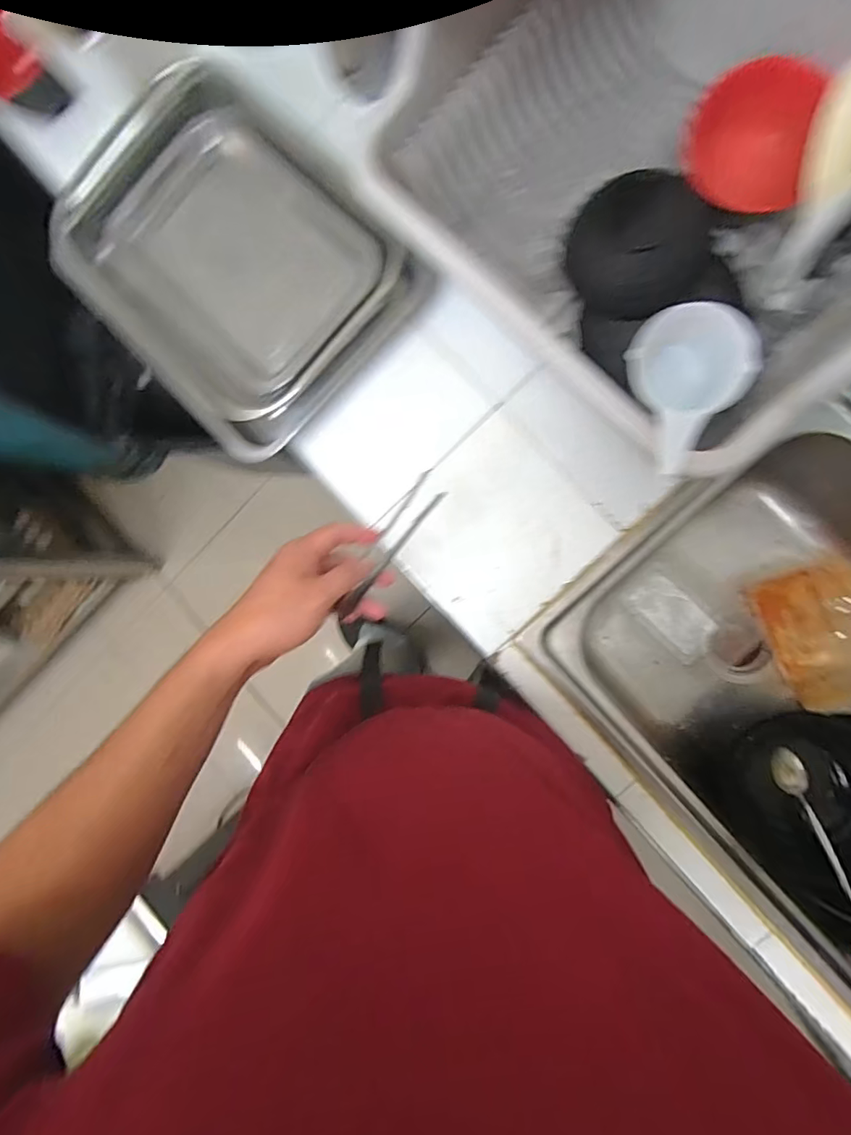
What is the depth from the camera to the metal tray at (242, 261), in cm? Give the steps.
Edge pixels: (105, 137), (348, 383)
Real size across the view ≈ 37.4 cm
Size in the image = √((348 − 105)² + (383 − 137)²) = 346 px
Focal length ≈ 520 px
Depth = focal length × real size / size in the image = 520 × 37.4 / 346 = 56.2 cm
